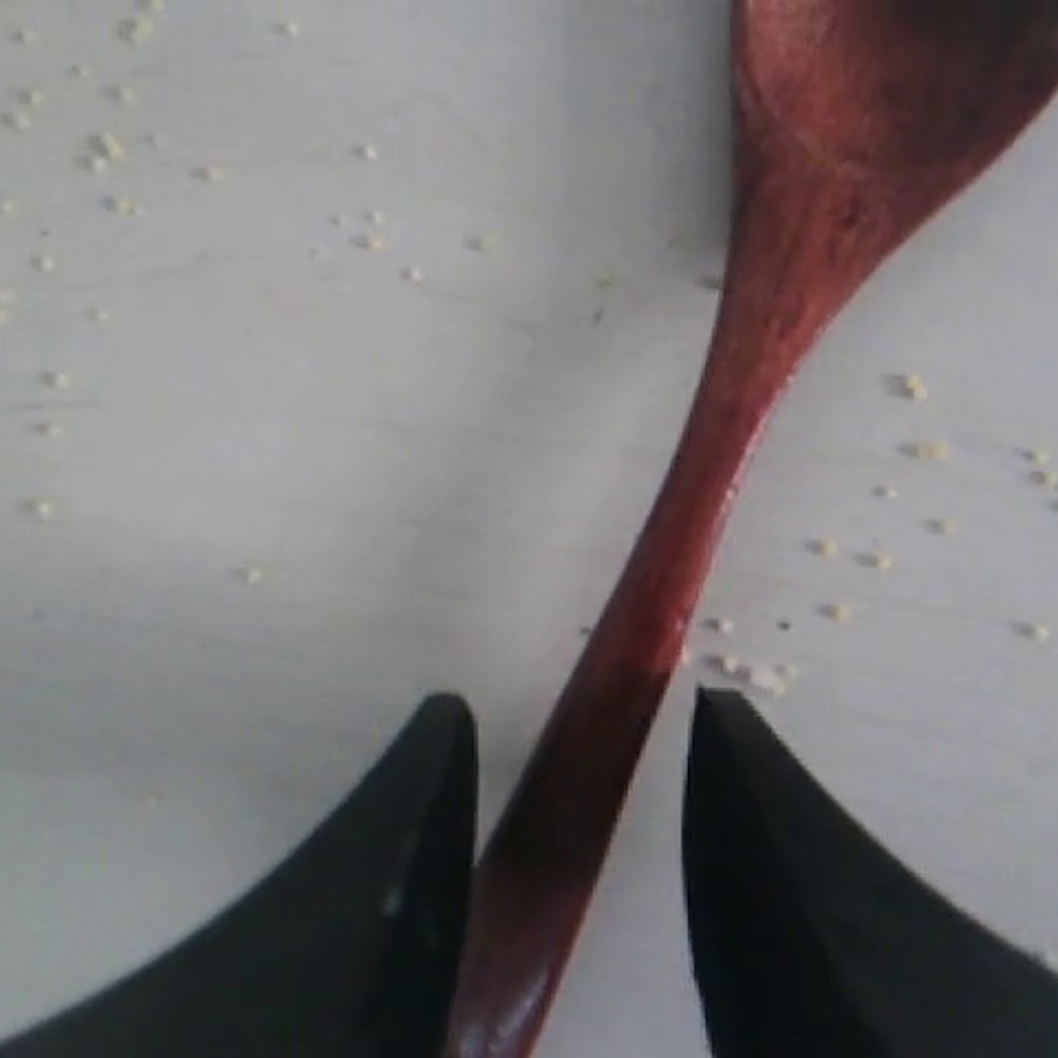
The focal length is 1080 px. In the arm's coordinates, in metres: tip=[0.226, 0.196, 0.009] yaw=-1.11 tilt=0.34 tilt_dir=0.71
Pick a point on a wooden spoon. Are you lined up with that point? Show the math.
Wooden spoon: pixel (873, 104)
Going straight down, the gripper lands at: (588, 749)
Gap right in the image ≈ 0.032 m
Gap up in the image ≈ 0.077 m
Image right, in the arm's axes = (cos(yaw), sin(yaw)) = (cos(-1.11), sin(-1.11)) = (0.445, -0.896)
Image up, in the arm's axes = (-sin(yaw), cos(yaw)) = (0.896, 0.445)
Move = gap right × image right + gap up × image up = 0.032 × (0.445, -0.896) + 0.077 × (0.896, 0.445) = (0.083, 0.006) m
Target = tip + move = (0.226, 0.196) + (0.083, 0.006) = (0.309, 0.202) m
Distance to move = √(0.083² + 0.006²) = 0.083 m
Lined up (within 0.02 m)? 0.083 ≥ 0.02, so no
